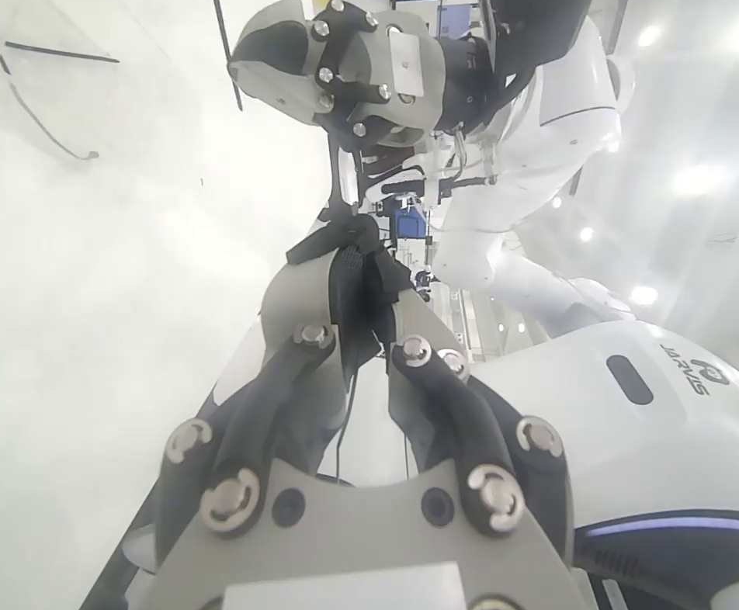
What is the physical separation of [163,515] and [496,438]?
0.065m

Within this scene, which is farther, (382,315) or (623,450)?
(623,450)

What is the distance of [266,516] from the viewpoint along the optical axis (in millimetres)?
66

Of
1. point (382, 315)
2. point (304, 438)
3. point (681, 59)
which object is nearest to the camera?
point (304, 438)

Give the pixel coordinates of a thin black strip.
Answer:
(338, 181)

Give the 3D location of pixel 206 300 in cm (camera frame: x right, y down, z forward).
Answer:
(-18.0, -0.8, 38.8)

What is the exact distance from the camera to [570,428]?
0.410 meters

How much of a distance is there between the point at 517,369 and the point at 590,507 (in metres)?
0.167

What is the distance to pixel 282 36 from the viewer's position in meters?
0.163

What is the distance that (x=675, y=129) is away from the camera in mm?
4168

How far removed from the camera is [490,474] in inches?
2.67

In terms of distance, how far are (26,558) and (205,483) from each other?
26.9 centimetres

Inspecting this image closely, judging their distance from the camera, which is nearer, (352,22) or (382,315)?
(382,315)

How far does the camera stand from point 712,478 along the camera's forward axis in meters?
0.338

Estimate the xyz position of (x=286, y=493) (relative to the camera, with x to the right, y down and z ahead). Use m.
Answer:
(-0.015, 0.034, 0.070)

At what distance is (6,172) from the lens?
190 millimetres

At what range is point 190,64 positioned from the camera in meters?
0.319

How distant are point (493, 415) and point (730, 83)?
593.9 centimetres
